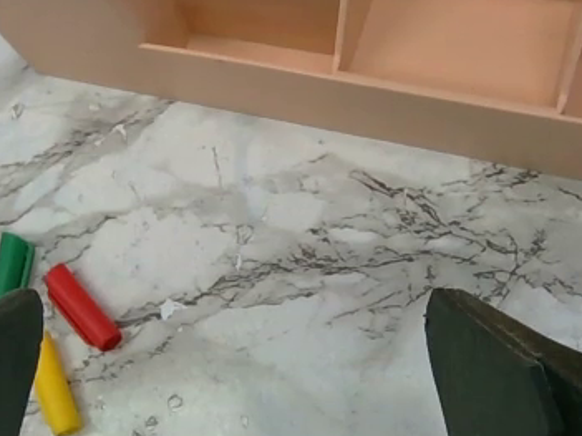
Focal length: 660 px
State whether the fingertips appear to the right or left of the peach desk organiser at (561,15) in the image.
left
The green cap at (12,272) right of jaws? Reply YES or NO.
NO
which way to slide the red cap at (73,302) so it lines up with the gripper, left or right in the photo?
right
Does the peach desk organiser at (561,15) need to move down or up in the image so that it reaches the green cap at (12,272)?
down
